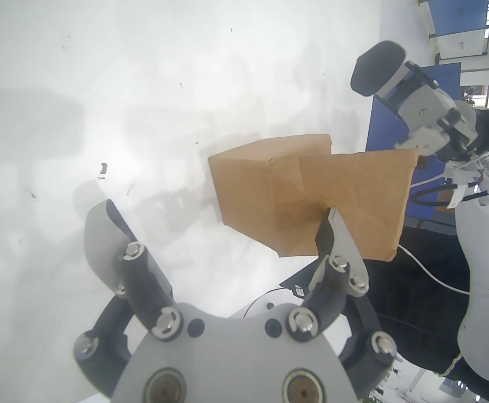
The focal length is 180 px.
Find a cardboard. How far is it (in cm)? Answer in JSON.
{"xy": [276, 188], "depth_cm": 11.9}
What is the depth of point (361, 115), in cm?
37.6
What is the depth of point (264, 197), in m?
0.13
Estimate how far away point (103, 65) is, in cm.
11.3
